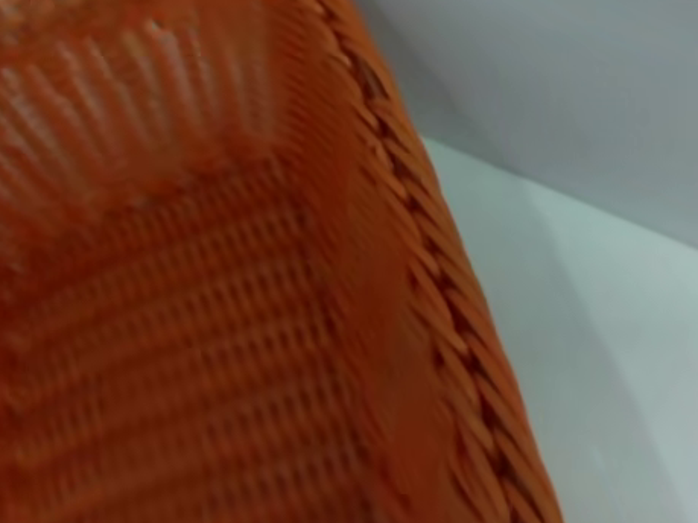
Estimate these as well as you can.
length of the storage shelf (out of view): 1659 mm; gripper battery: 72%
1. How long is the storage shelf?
1659 mm
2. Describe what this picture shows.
A close, slightly blurry view into an empty-looking orange-brown woven basket with a braided rim, next to a plain pale surface.
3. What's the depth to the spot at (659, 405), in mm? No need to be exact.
319 millimeters.
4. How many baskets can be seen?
There is one basket.
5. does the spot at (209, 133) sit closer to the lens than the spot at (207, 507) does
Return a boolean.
False
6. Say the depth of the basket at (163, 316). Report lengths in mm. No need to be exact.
367 millimeters.
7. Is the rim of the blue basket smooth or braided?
The rim is braided, but the basket is orange-brown, not blue.
